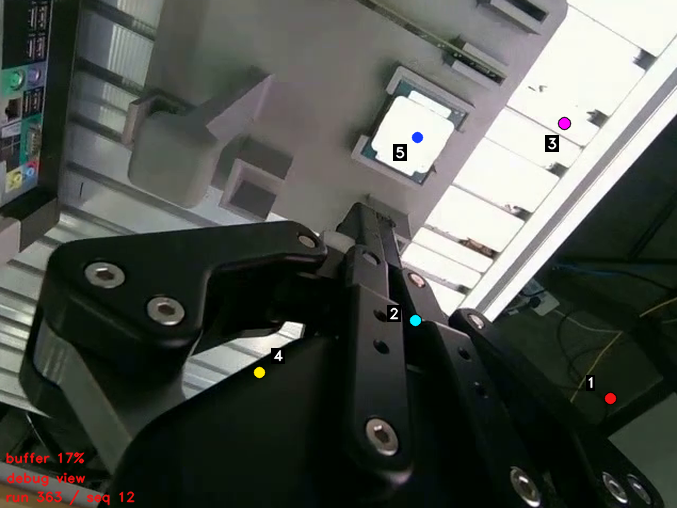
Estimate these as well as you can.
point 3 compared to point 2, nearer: point 2
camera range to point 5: 27.1cm
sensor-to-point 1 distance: 159.0cm
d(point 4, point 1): 191.6cm
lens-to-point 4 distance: 7.4cm
